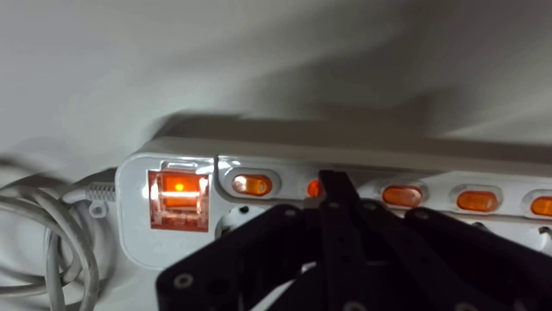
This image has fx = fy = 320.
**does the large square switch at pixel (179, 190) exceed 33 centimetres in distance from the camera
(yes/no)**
no

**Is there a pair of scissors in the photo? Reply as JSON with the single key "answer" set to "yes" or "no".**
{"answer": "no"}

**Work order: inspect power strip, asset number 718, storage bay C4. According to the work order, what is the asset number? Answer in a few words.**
718

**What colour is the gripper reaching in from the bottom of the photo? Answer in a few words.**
Black

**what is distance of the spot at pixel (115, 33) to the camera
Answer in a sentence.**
That's 18.6 centimetres.

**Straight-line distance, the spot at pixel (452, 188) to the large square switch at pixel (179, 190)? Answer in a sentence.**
That's roughly 14.3 centimetres.

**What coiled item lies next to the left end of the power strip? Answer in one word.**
Cable

